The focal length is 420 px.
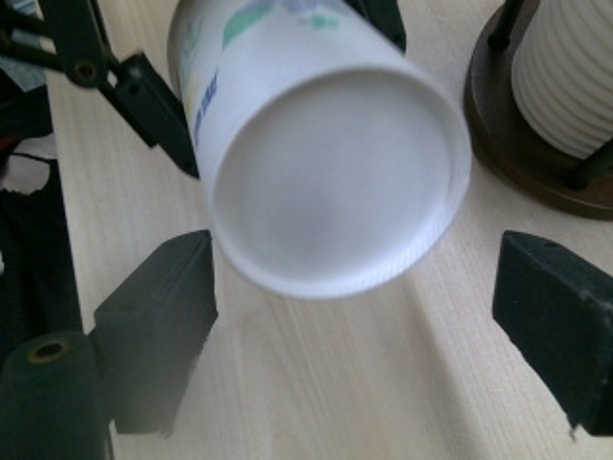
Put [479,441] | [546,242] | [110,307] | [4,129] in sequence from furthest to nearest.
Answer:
[4,129]
[479,441]
[546,242]
[110,307]

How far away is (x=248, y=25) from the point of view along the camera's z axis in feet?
0.307

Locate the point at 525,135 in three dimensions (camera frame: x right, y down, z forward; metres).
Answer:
(0.083, -0.036, 0.154)

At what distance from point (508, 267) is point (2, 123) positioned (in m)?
0.474

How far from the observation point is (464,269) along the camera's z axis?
15.8cm

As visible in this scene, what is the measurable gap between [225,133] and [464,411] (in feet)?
0.429

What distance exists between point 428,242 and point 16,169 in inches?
12.20

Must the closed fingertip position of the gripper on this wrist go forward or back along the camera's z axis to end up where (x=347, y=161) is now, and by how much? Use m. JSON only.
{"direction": "back", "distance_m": 0.031}

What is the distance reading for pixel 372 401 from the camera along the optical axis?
153 millimetres

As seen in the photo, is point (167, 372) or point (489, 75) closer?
point (167, 372)

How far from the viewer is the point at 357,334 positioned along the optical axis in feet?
0.524

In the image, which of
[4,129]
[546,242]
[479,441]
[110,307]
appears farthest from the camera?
[4,129]

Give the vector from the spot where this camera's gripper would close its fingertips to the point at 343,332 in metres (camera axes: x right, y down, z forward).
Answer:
(0.003, 0.033, 0.049)

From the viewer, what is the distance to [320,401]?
15.6 cm

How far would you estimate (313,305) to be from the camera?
6.49 inches

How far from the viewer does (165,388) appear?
2.73 inches

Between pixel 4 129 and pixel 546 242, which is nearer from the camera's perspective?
pixel 546 242

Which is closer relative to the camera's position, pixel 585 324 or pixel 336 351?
pixel 585 324

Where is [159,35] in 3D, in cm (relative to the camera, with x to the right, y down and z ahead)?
(-7.3, -9.7, 20.9)

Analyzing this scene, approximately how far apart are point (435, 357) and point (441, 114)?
104 mm

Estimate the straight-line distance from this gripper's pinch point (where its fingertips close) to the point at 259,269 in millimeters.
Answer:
31

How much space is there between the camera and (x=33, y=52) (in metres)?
0.100

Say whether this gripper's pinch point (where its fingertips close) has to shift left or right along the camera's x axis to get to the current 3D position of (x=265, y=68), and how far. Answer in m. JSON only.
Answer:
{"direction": "left", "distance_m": 0.019}

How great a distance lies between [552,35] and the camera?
0.126 metres

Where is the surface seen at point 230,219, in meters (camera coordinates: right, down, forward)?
(-0.015, -0.002, 0.082)

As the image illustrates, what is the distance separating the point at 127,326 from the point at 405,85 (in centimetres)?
6.1

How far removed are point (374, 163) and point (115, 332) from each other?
0.054m
